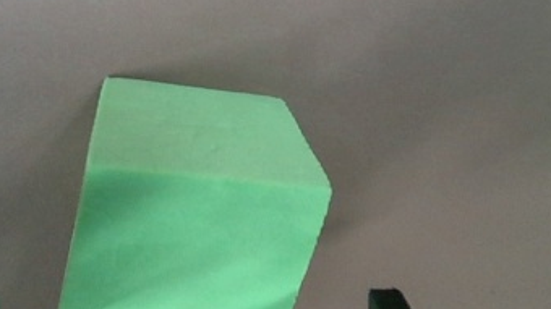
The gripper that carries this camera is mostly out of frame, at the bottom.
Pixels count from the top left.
Seen from the wrist camera, the green block near (192, 233) sits off the gripper axis vertically, at 2.5 cm up.
Relative to the camera, the green block near (192, 233) sits at a depth of 14.3 cm.
